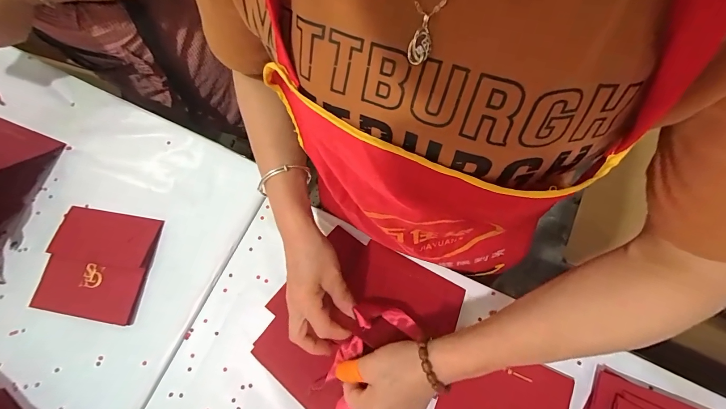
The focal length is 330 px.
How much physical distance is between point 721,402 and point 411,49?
53.7cm

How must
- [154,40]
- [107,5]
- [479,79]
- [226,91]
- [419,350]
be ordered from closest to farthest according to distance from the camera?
[479,79], [419,350], [107,5], [154,40], [226,91]

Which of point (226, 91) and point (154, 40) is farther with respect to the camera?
point (226, 91)

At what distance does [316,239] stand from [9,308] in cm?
44.7

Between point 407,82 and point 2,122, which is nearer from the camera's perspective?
point 407,82

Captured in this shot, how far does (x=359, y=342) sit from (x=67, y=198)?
1.555 feet

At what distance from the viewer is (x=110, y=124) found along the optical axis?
51.0cm

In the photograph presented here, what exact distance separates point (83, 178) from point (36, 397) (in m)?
0.290

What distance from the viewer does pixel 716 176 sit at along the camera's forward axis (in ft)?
0.559

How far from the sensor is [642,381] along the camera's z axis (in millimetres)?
398

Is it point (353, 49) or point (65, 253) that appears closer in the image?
point (353, 49)

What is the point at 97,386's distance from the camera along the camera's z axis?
1.344ft

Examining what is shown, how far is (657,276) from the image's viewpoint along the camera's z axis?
21.7cm

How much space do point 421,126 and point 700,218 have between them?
163mm

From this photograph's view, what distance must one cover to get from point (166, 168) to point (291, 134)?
0.823 feet

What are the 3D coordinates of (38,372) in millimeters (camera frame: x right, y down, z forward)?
(-405, 210, 415)

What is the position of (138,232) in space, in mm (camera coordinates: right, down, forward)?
(-305, 38, 451)

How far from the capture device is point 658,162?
8.13 inches

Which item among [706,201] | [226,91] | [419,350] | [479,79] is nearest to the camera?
[479,79]

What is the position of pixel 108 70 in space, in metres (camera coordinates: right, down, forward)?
(-0.480, -0.253, 0.627)

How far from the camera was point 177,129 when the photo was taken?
507 mm

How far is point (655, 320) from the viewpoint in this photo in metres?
0.219

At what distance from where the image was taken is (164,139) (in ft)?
1.639
